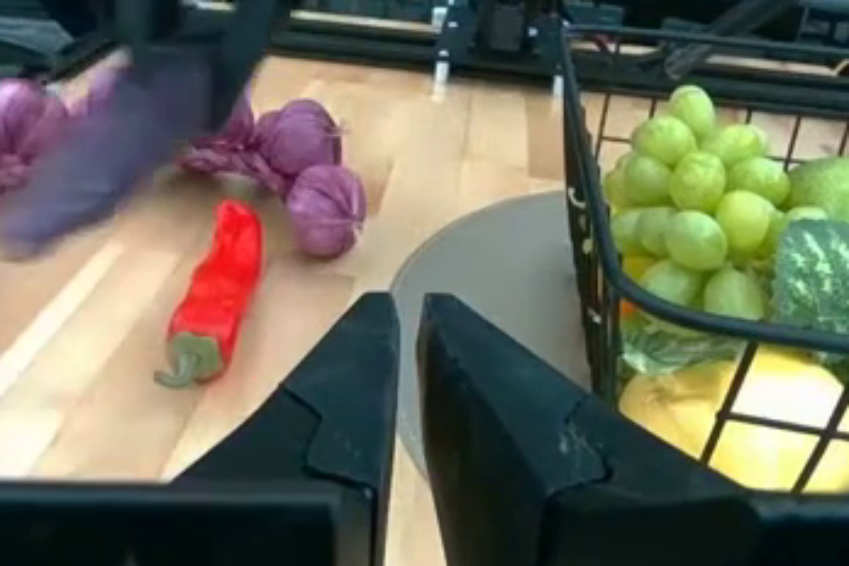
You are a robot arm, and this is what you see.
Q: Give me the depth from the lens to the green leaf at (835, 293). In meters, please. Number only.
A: 0.255
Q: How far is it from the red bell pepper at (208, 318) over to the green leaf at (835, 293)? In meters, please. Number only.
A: 0.249
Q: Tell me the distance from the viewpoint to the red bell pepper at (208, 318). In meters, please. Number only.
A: 0.365
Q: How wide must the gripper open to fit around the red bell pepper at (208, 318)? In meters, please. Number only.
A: 0.029
